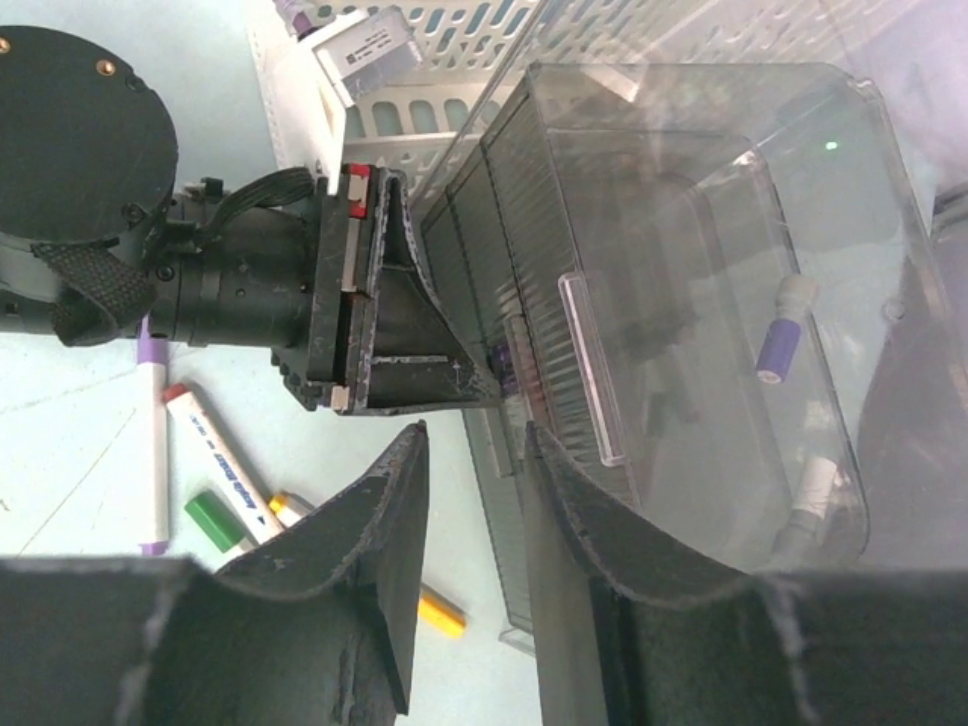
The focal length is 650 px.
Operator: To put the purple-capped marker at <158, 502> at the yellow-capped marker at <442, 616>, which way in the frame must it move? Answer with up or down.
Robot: down
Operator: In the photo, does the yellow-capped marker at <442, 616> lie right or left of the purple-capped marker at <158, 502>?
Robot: right
